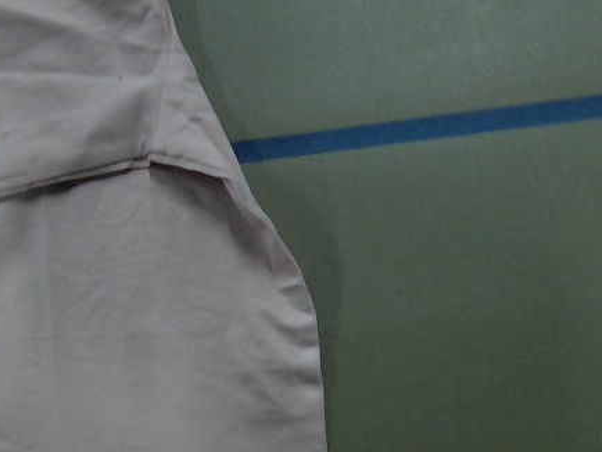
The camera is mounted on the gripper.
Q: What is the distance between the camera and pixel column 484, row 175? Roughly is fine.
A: The camera is 26 centimetres from pixel column 484, row 175.
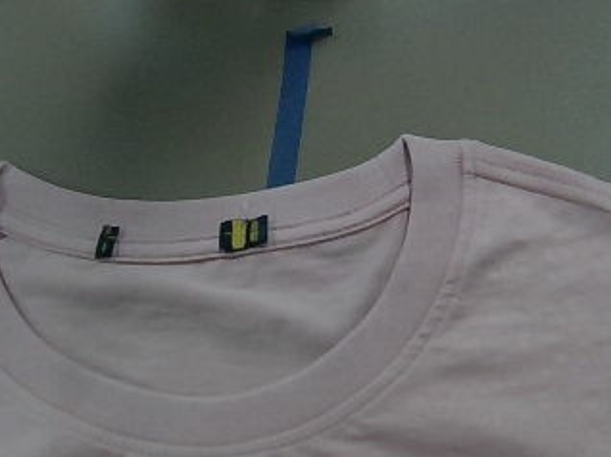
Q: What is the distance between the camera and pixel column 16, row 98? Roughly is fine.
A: The camera is 35 centimetres from pixel column 16, row 98.
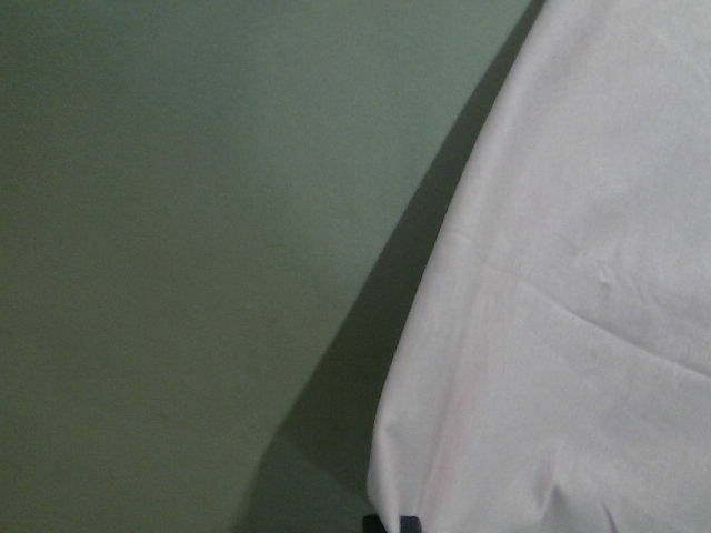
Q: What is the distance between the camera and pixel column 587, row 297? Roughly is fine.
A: The camera is 21 centimetres from pixel column 587, row 297.
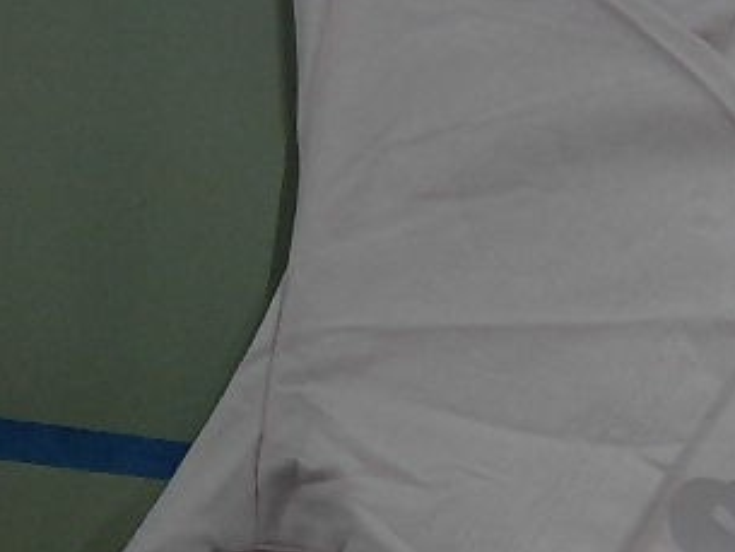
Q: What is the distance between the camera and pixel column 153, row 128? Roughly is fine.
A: The camera is 30 centimetres from pixel column 153, row 128.
